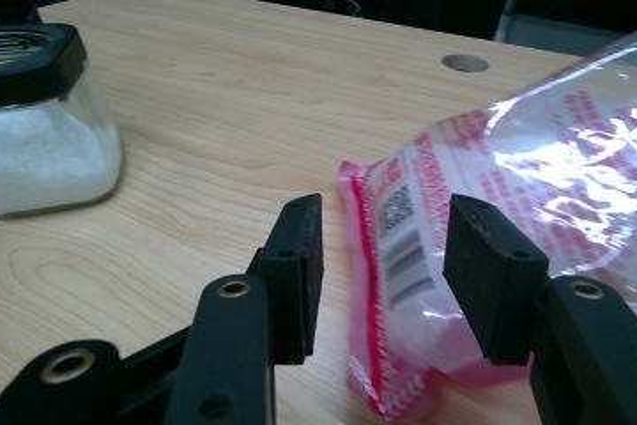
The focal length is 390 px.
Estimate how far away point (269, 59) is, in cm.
39.6
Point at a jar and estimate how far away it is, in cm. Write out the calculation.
Pixel: (50, 146)
Endpoints: (50, 25), (50, 208)
Size in the image = 208 - 25 = 183 px
Real size ≈ 10.0 cm
Distance from the camera = focal length * real size / size in the image = 390 * 10.0 / 183 = 21.3 cm
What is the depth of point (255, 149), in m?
0.274
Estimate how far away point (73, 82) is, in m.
0.193
